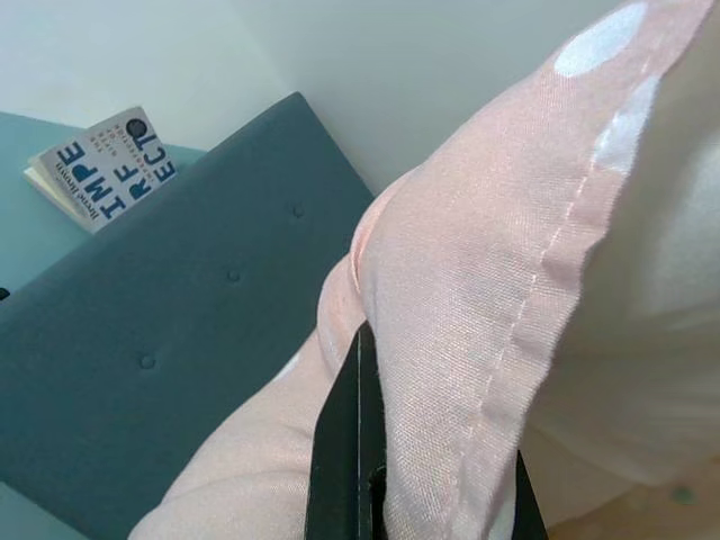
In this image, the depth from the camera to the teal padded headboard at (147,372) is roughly 73 centimeters.
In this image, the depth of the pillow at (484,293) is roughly 7 centimeters.
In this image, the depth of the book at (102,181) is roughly 71 centimeters.
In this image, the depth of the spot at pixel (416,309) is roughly 8 centimeters.
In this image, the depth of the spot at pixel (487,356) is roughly 7 centimeters.
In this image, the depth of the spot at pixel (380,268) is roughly 9 centimeters.
